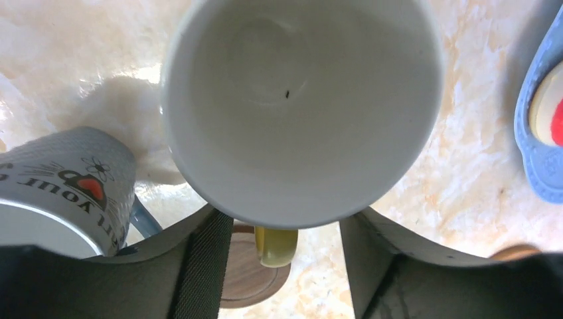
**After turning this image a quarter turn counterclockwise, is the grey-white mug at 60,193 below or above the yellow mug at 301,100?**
below

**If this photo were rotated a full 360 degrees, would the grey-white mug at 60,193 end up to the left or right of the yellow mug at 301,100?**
left

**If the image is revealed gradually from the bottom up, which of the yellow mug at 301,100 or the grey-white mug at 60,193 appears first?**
the grey-white mug

